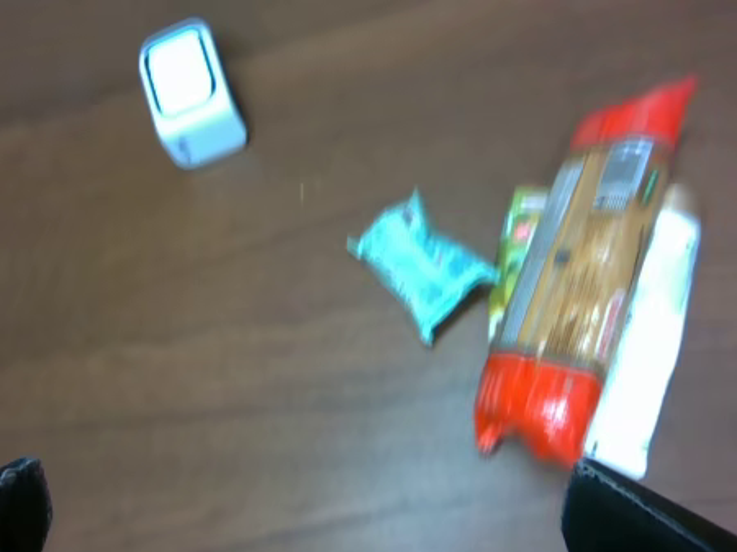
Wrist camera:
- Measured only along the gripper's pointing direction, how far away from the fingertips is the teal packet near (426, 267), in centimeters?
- 34.8 centimeters
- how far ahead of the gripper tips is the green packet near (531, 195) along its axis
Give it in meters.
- 0.359 meters
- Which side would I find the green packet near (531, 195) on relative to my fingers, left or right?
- right
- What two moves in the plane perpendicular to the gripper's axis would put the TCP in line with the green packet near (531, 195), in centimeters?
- right by 18.6 centimeters, down by 3.7 centimeters
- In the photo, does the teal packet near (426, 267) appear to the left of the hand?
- no
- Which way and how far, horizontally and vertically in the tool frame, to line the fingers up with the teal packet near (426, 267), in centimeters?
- right by 10.2 centimeters, down by 9.7 centimeters
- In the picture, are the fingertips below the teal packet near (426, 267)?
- yes
